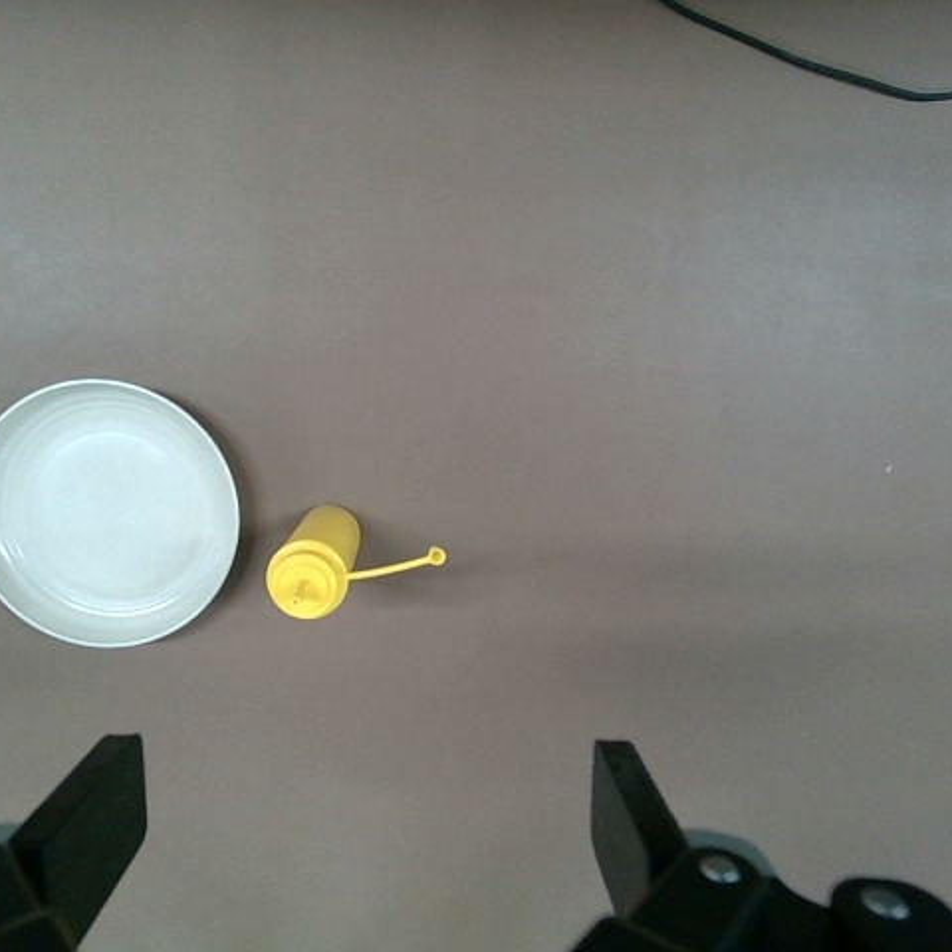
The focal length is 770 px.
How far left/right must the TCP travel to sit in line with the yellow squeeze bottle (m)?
0.051 m to the left.

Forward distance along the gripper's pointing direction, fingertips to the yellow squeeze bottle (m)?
0.272 m ahead.

